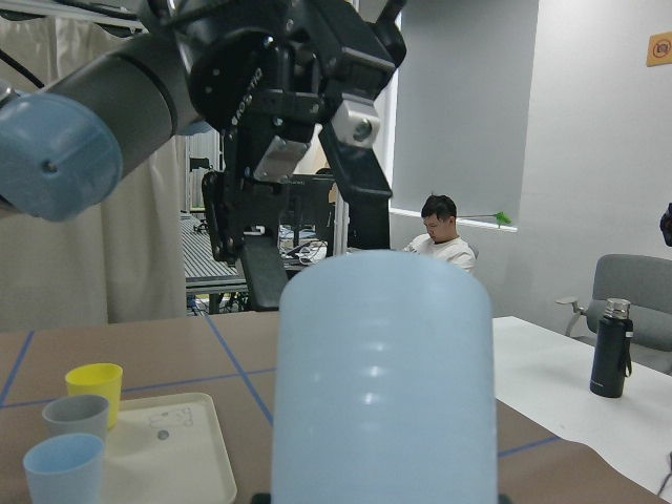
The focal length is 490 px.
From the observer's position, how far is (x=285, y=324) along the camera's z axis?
0.14 m

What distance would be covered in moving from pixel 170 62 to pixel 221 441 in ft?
1.80

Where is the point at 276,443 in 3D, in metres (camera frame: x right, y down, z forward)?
(-0.016, 0.052, 0.130)

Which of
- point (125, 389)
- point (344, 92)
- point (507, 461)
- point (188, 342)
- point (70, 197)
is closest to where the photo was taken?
point (344, 92)

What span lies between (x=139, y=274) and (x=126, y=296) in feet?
0.30

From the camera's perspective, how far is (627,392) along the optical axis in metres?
1.17

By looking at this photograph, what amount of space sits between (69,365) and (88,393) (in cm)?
31.8

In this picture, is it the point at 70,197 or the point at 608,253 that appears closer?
the point at 70,197

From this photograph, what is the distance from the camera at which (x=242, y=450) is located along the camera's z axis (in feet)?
2.26

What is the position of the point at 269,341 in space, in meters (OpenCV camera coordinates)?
(-0.158, 0.212, 1.127)

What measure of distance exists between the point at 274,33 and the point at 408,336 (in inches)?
8.17

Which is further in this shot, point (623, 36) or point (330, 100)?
point (623, 36)

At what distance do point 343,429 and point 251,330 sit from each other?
111.3 centimetres

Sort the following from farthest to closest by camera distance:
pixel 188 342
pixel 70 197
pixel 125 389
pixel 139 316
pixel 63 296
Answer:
pixel 139 316 > pixel 63 296 > pixel 188 342 > pixel 125 389 > pixel 70 197

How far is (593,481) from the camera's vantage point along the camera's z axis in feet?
2.12

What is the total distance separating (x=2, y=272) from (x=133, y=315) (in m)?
0.43

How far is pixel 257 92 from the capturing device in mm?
270

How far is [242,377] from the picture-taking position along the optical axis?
93.1 cm

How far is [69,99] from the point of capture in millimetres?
296

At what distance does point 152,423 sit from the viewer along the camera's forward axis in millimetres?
751

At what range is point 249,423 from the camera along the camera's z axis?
0.77 m

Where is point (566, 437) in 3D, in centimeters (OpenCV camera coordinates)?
(45.1, 36.8, 95.3)

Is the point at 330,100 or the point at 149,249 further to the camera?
the point at 149,249
